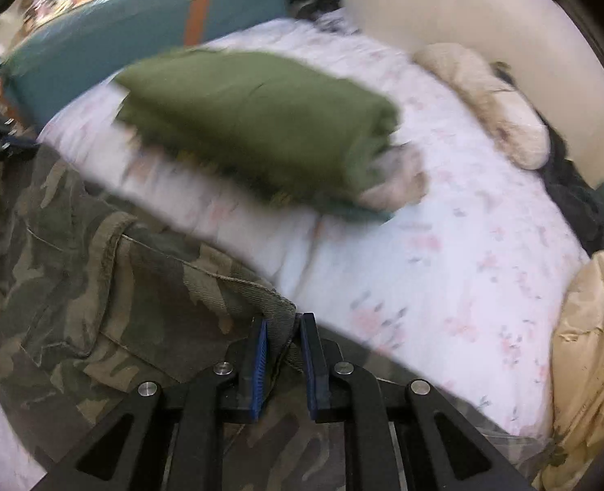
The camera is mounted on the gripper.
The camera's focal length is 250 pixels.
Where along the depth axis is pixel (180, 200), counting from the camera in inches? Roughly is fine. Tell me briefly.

Looks like 8 inches.

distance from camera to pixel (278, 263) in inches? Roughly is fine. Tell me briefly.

The depth is 8 inches.

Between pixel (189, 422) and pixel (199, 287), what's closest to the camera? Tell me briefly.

Closer: pixel (189, 422)

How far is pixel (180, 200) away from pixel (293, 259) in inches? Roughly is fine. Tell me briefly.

roughly 5 inches

